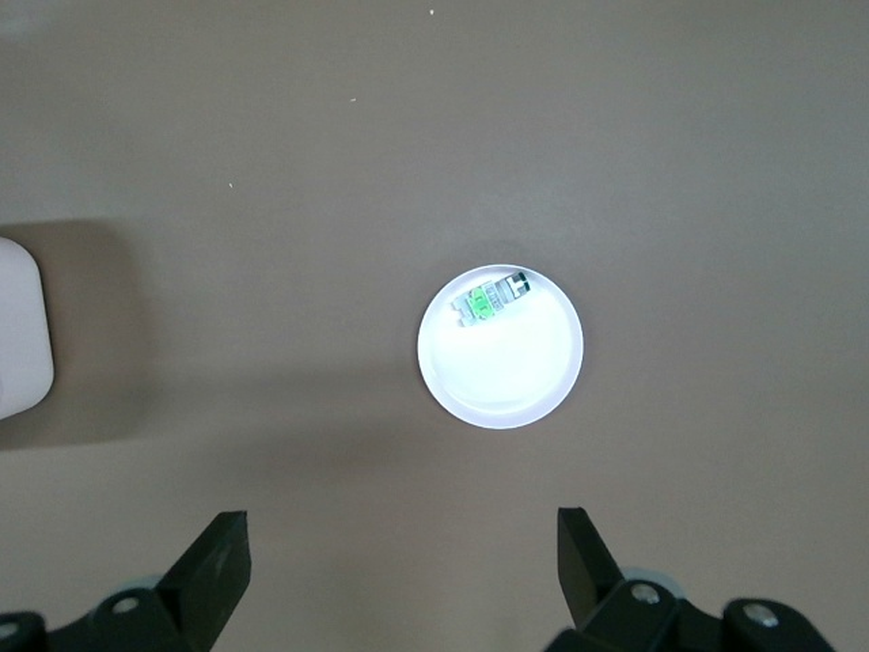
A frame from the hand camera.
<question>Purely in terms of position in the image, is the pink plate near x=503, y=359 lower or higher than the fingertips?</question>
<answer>higher</answer>
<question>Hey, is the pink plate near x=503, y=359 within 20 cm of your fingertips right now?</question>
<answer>no</answer>
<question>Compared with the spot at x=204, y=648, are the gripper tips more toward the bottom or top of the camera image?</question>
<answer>top</answer>
